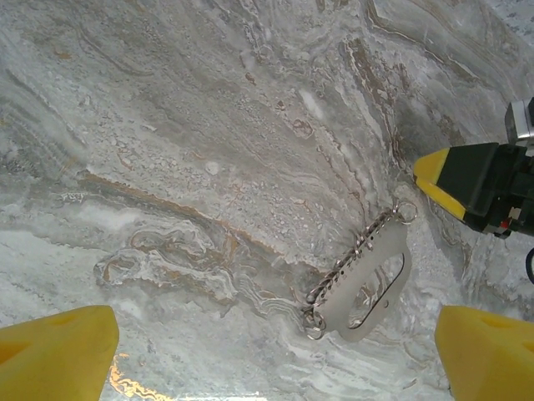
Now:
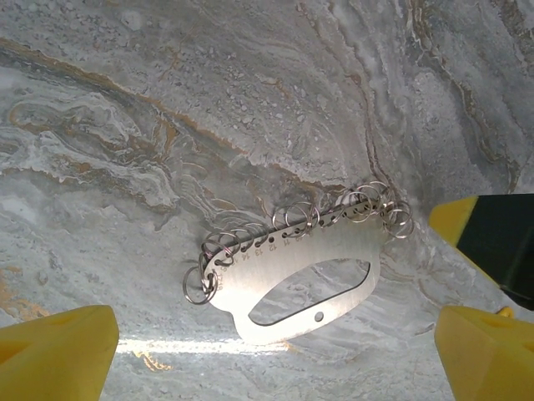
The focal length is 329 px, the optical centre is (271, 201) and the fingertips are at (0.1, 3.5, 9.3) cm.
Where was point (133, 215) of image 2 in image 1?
[206, 307]
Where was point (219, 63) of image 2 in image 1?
[266, 192]
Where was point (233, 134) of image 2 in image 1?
[274, 242]
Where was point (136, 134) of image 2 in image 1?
[211, 248]
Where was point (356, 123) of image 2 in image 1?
[357, 226]
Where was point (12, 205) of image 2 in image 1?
[127, 306]
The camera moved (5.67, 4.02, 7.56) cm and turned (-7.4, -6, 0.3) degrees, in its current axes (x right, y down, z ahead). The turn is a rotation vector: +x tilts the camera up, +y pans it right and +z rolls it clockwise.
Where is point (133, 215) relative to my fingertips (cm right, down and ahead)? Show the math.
Same point in image 1: (206, 307)
Lens distortion: small
Without the rotation = (206, 307) rotated by (7.4, 6, -0.3) degrees = (243, 261)
Parallax in x = 243 − 133 = 110 px
Pixels from centre = 243 − 271 = -28 px
Depth = (focal length × move right − pixels from centre × move ahead) / parallax = (329 × 5.67 − (-28) × 7.56) / 110 = (1865.43 − (-211.68)) / 110 = 2077.11 / 110 = 18.9 cm
Right of the camera = (x − centre x) × depth / focal length = (133 − 271) × 18.9 / 329 = -7.9 cm
Down from the camera = (y − centre y) × depth / focal length = (215 − 201) × 18.9 / 329 = 0.8 cm
From the fingertips = (right, down, depth) − fingertips = (-7.9, 0.8, 18.9) − (0.1, 3.5, 9.3) = (-8.0, -2.7, 9.6) cm
Between the fingers? no
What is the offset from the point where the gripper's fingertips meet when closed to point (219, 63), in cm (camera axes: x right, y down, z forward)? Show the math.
Same point in image 1: (266, 192)
Lens distortion: small
Without the rotation = (266, 192) rotated by (7.4, 6, -0.3) degrees = (301, 149)
Parallax in y = 149 − 63 = 86 px
Pixels from centre = 149 − 201 = -52 px
Depth = (focal length × move down − pixels from centre × move ahead) / parallax = (329 × 4.02 − (-52) × 7.56) / 86 = (1322.58 − (-393.12)) / 86 = 1715.7 / 86 = 19.9 cm
Right of the camera = (x − centre x) × depth / focal length = (219 − 271) × 19.9 / 329 = -3.1 cm
Down from the camera = (y − centre y) × depth / focal length = (63 − 201) × 19.9 / 329 = -8.3 cm
From the fingertips = (right, down, depth) − fingertips = (-3.1, -8.3, 19.9) − (0.1, 3.5, 9.3) = (-3.2, -11.8, 10.6) cm
Between the fingers? no
